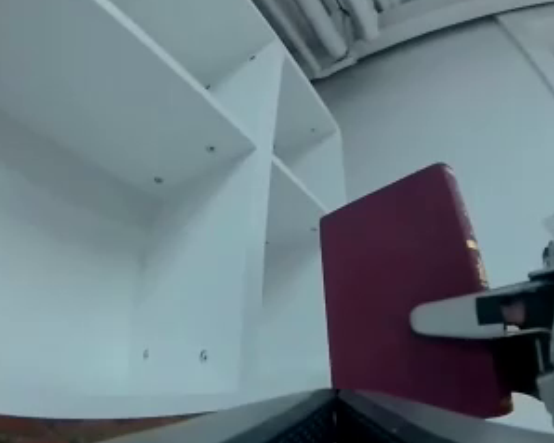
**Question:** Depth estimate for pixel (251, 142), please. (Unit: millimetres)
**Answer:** 382mm

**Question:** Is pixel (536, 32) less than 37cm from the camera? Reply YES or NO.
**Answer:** NO

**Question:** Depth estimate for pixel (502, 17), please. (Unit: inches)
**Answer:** 36.6in

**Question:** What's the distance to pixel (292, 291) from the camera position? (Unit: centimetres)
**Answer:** 59.4cm

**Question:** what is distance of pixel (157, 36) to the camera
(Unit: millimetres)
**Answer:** 532mm

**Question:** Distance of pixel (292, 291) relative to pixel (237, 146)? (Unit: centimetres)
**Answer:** 33.8cm

